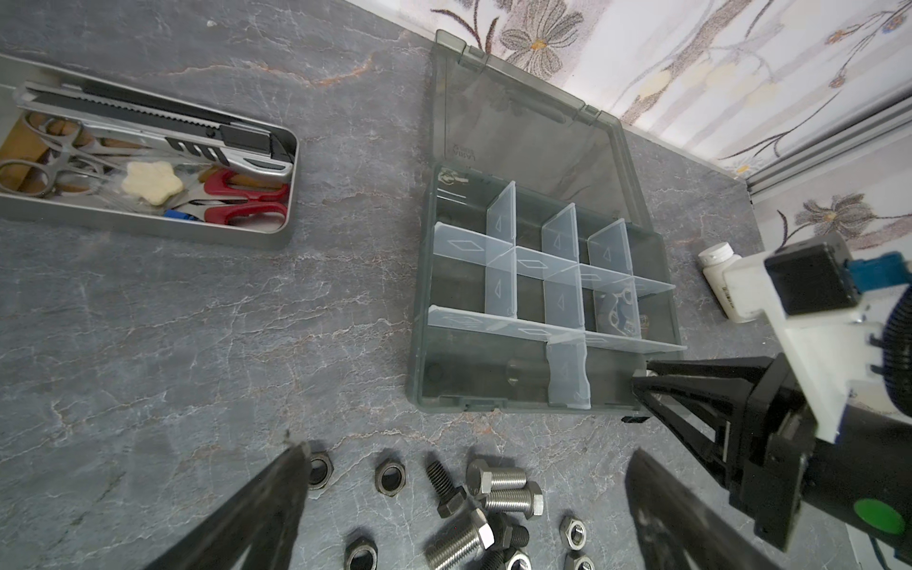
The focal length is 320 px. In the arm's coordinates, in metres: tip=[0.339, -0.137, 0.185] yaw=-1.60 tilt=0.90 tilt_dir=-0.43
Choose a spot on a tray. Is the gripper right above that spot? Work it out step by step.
Tray: at (276, 236)
Going straight down, the gripper lands at: (363, 424)
Error right in the picture ≈ -0.077 m
Error up in the picture ≈ 0.122 m
Picture right, in the arm's axes = (cos(yaw), sin(yaw)) = (cos(-1.60), sin(-1.60)) = (-0.029, -1.000)
Picture up, in the arm's axes = (-sin(yaw), cos(yaw)) = (1.000, -0.029)
Move = error right × picture right + error up × picture up = -0.077 × (-0.029, -1.000) + 0.122 × (1.000, -0.029) = (0.124, 0.073) m
Goal = tip + move = (0.339, -0.137) + (0.124, 0.073) = (0.463, -0.064) m
Distance to move = √(0.124² + 0.073²) = 0.144 m
Lined up (within 0.02 m)? 0.144 ≥ 0.02, so no
